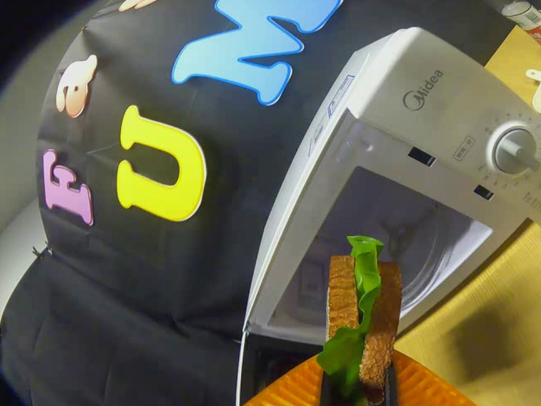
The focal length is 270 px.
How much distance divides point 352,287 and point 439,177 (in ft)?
0.440

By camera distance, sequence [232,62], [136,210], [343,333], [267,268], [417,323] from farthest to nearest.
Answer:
[136,210] > [232,62] > [417,323] > [267,268] > [343,333]

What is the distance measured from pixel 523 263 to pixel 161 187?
749 millimetres

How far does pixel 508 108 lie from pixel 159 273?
855 millimetres

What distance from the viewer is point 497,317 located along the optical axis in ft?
0.631

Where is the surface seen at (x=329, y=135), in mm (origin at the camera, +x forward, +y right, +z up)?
(180, 39, 55)

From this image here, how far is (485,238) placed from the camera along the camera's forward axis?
0.218 m

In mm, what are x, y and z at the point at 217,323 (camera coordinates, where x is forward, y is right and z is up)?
(729, -182, -396)

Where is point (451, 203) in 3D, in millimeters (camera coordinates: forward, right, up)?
(200, 159, 5)

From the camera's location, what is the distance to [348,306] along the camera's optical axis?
0.118 meters

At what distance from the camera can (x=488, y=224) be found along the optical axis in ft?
0.672

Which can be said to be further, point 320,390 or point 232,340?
point 232,340

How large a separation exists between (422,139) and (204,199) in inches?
23.18

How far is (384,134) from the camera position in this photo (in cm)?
17.0

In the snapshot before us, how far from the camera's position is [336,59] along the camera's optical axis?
1.602 feet

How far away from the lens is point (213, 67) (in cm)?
53.7

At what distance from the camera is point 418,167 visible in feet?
0.603

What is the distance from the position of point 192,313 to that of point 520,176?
2.777 ft

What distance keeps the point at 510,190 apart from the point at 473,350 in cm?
23.0

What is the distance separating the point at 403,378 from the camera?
7.7 cm

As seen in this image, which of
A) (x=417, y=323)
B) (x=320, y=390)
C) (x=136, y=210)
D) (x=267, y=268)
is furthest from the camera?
(x=136, y=210)

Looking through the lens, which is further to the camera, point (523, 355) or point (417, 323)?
point (417, 323)

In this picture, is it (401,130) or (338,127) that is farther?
(338,127)
